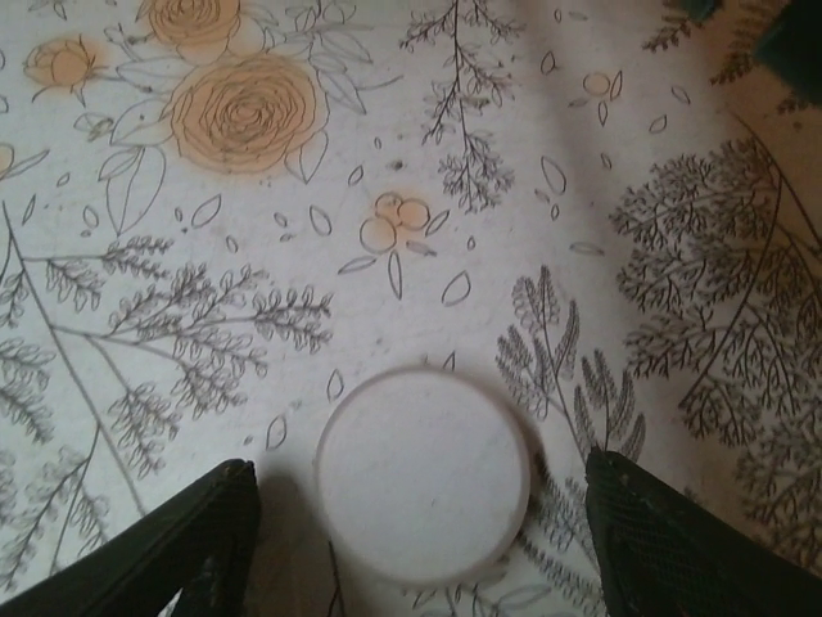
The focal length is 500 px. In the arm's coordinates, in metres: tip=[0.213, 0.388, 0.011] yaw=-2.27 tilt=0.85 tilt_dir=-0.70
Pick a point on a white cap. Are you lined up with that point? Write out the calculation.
White cap: at (423, 474)
Going straight down, the gripper lands at: (423, 481)
Gap right in the picture ~ 0.000 m
Gap up in the picture ~ 0.001 m
Picture right, in the arm's axes = (cos(yaw), sin(yaw)) = (cos(-2.27), sin(-2.27)) = (-0.644, -0.765)
Picture up, in the arm's axes = (-sin(yaw), cos(yaw)) = (0.765, -0.644)
Move = gap right * picture right + gap up * picture up = 0.000 * (-0.644, -0.765) + 0.001 * (0.765, -0.644) = (0.001, -0.001) m
Goal = tip + move = (0.213, 0.388) + (0.001, -0.001) = (0.214, 0.387) m
Length of the move = sqrt(0.001**2 + (-0.001)**2) = 0.001 m
Lined up (within 0.02 m)? 0.001 < 0.02, so yes
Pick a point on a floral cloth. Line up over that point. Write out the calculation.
Floral cloth: at (258, 270)
Going straight down, the gripper lands at: (423, 481)
Gap right in the picture ~ -0.037 m
Gap up in the picture ~ 0.046 m
Picture right, in the arm's axes = (cos(yaw), sin(yaw)) = (cos(-2.27), sin(-2.27)) = (-0.644, -0.765)
Picture up, in the arm's axes = (-sin(yaw), cos(yaw)) = (0.765, -0.644)
Move = gap right * picture right + gap up * picture up = -0.037 * (-0.644, -0.765) + 0.046 * (0.765, -0.644) = (0.059, -0.001) m
Goal = tip + move = (0.213, 0.388) + (0.059, -0.001) = (0.272, 0.387) m
Length of the move = sqrt(0.059**2 + (-0.001)**2) = 0.059 m
Already lined up (within 0.02 m)? 0.059 >= 0.02, so no
